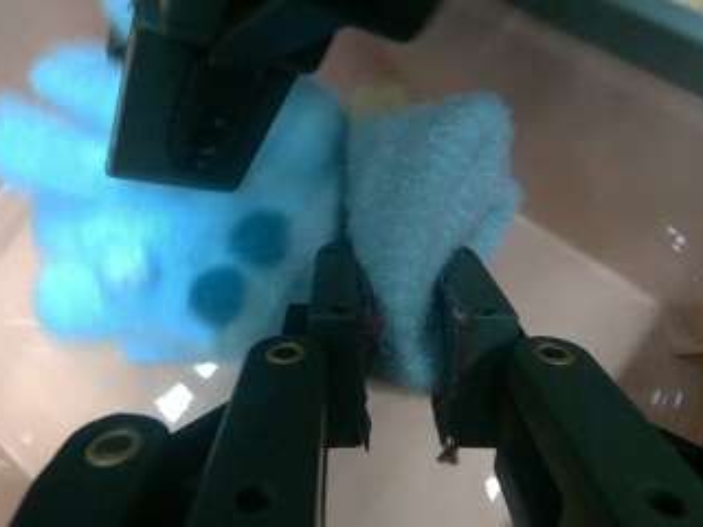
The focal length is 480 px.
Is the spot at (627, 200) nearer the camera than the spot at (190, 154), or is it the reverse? spot at (190, 154)
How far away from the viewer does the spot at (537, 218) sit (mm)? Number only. 154
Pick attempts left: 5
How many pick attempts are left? 5 pick attempts
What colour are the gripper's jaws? The gripper's jaws are black.
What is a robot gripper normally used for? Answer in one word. Grasping
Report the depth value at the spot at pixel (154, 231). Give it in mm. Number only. 93
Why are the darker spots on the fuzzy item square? They aren't square; they're round.
